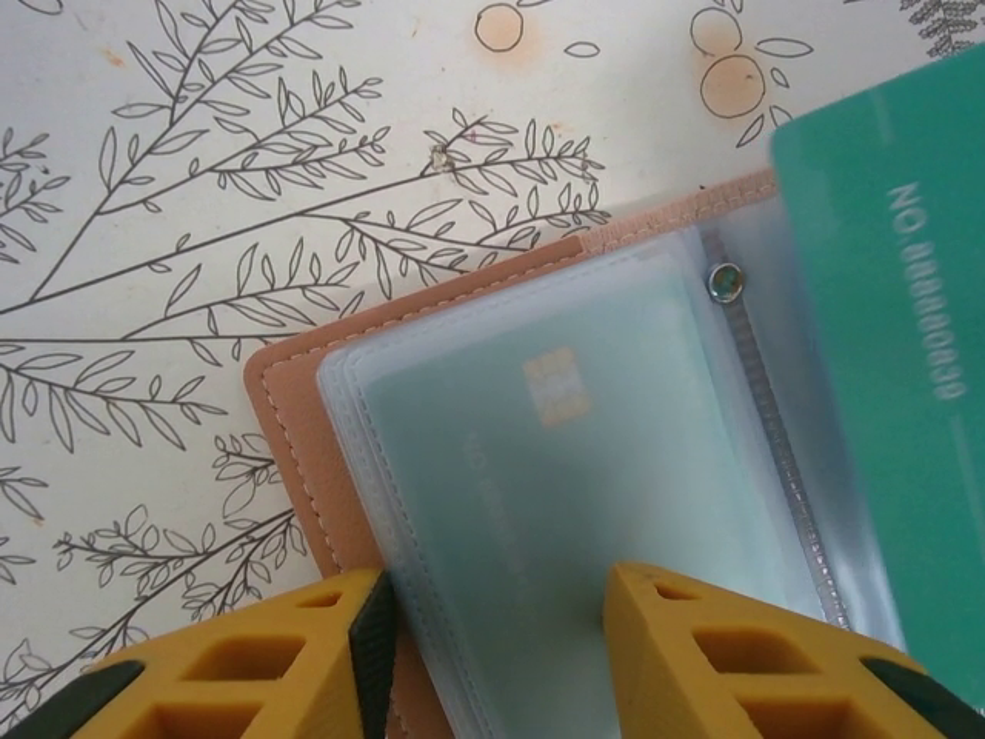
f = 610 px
1. If the camera panned right, would the teal credit card located at <921, 401>'s distance from the centre of the view grow?
no
2. If the card holder located at <774, 431> were pushed to the right in the image, would it end up nearer the photo's centre?
no
